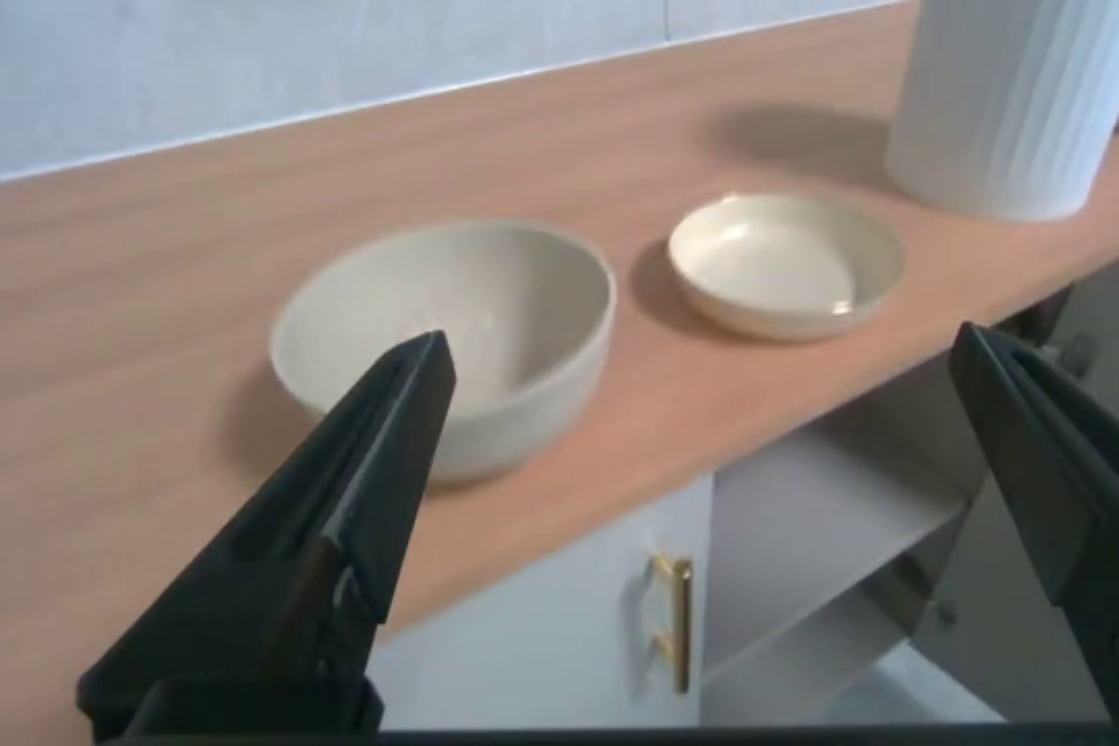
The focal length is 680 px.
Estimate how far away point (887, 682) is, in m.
0.987
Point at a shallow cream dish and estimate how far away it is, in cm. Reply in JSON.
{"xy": [784, 262], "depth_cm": 45.1}
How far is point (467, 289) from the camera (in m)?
0.386
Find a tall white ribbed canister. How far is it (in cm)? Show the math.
Position in the image: (1022, 94)
Endpoints: (906, 70), (1116, 120)
Size in pixels = √((1116 − 906)² + (120 − 70)²) = 216 px
Physical size ≈ 14.6 cm
Distance from the camera = focal length × physical size ÷ size in pixels = 680 × 14.6 ÷ 216 = 46.0 cm
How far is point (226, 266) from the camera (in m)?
0.457
